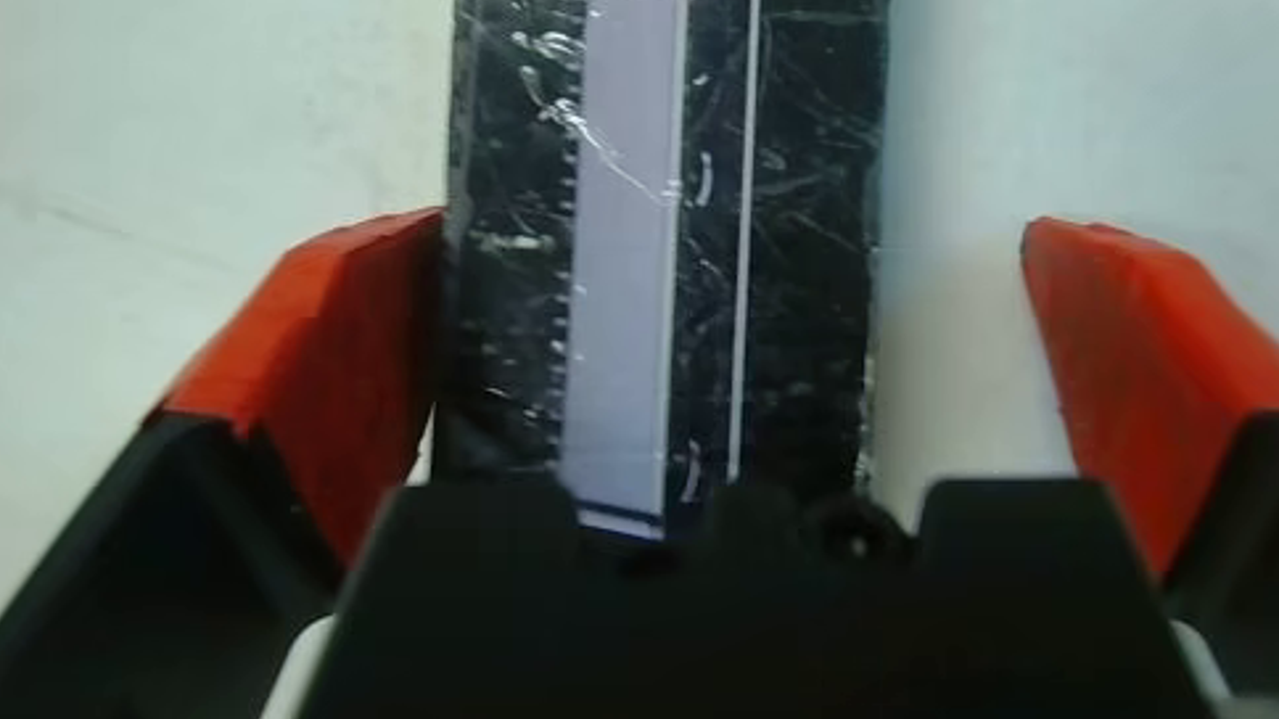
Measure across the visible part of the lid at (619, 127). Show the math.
Actual span ≈ 5.7 cm
Edge pixels: (453, 120), (878, 140)
Span in pixels = √((878 − 453)² + (140 − 120)²) = 425 px
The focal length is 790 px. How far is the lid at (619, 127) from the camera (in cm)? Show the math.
Distance = focal length × actual span ÷ span in pixels = 790 × 5.7 ÷ 425 = 10.6 cm
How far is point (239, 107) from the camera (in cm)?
14.1
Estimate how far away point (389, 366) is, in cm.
10.0
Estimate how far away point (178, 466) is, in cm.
7.0
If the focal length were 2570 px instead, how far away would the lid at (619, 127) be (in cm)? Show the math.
Distance = focal length × actual span ÷ span in pixels = 2570 × 5.7 ÷ 425 = 34.5 cm
